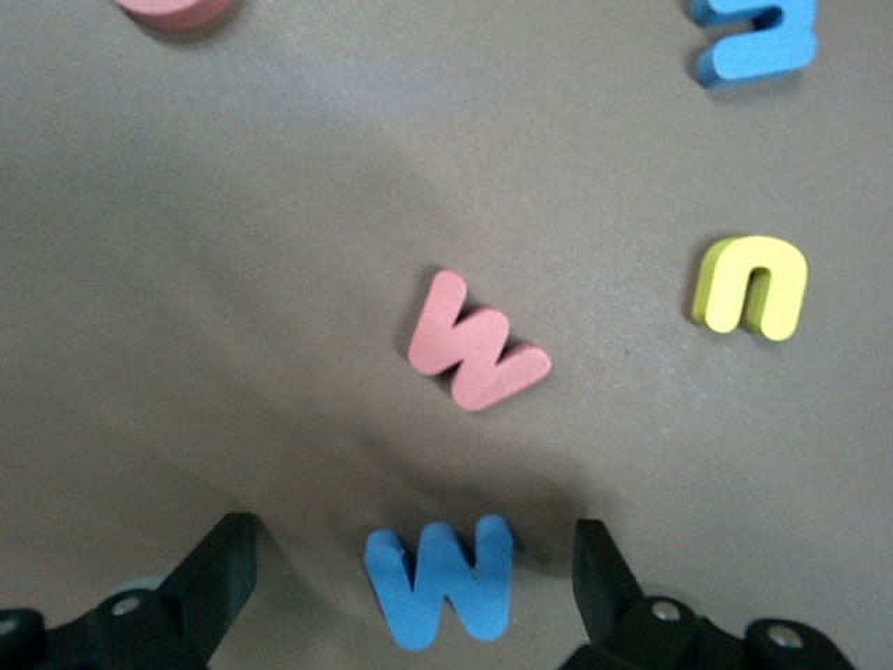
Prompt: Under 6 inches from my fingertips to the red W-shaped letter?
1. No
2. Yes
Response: 2. Yes

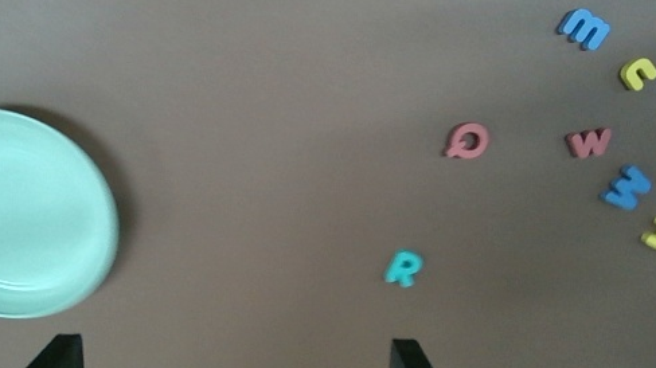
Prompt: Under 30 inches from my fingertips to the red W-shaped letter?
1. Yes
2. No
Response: 1. Yes

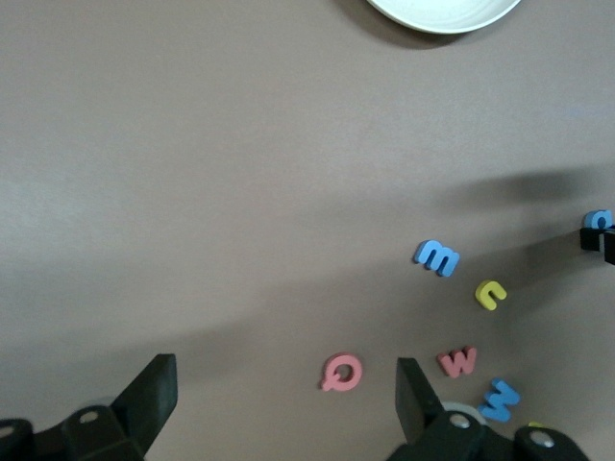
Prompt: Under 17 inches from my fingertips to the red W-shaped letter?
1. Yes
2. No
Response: 1. Yes

